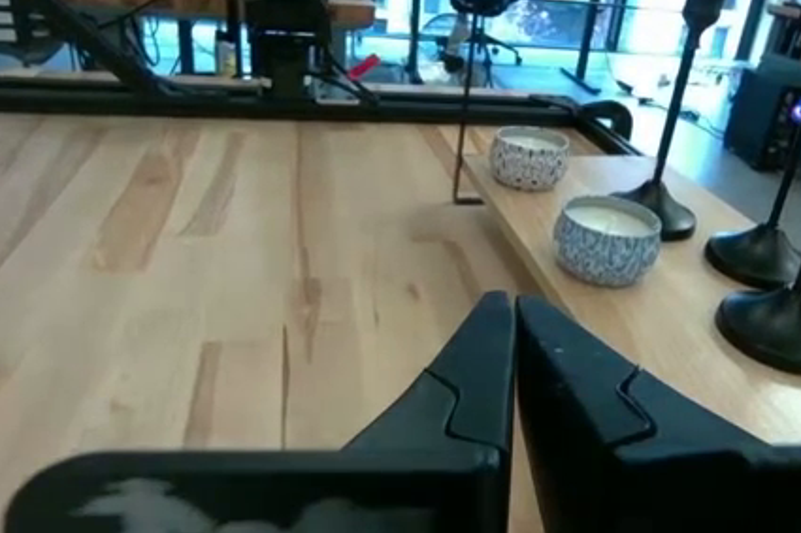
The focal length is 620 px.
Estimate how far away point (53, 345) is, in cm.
32.8
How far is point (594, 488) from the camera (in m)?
0.063
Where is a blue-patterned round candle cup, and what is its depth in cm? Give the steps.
Position in the image: (607, 230)
Edges: (555, 228), (657, 254)
Span in the image = √((657 − 555)² + (254 − 228)²) = 105 px
Physical span ≈ 6.0 cm
Distance from the camera = focal length × physical span ÷ span in the image = 620 × 6.0 ÷ 105 = 35.4 cm
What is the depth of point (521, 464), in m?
0.290
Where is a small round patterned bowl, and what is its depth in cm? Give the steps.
Position in the image: (532, 149)
Edges: (490, 153), (566, 164)
Span in the image = √((566 − 490)² + (164 − 153)²) = 77 px
Physical span ≈ 5.9 cm
Distance from the camera = focal length × physical span ÷ span in the image = 620 × 5.9 ÷ 77 = 47.5 cm
